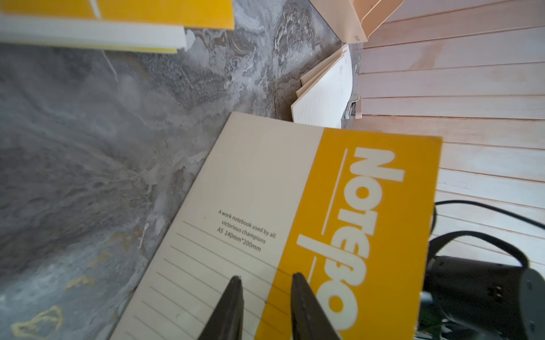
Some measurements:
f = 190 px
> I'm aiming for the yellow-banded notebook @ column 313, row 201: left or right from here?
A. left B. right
B
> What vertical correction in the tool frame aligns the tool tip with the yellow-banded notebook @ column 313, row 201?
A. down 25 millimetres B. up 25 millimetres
B
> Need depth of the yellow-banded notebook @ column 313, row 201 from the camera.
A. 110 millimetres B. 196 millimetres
A
